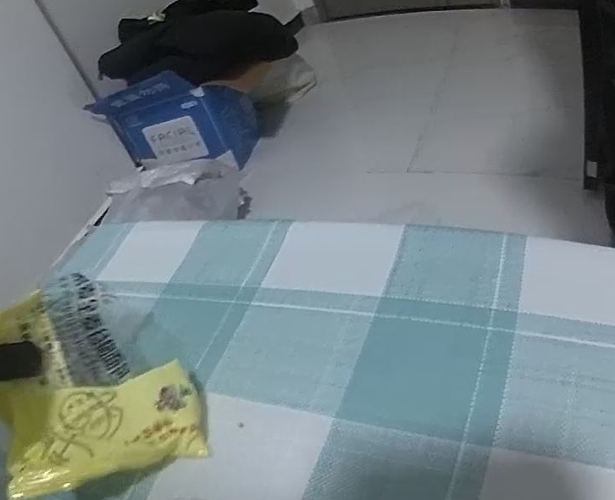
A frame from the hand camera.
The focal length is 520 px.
greater camera distance (the spot at pixel 398,373, the spot at pixel 209,291): the spot at pixel 209,291
the spot at pixel 49,32 camera depth: 112.7 centimeters
the spot at pixel 268,336/the spot at pixel 165,87 farther from lens: the spot at pixel 165,87
front-most of the spot at pixel 99,213, the spot at pixel 496,336: the spot at pixel 496,336
distance between the spot at pixel 165,87 and the spot at pixel 49,32: 34.7 centimeters
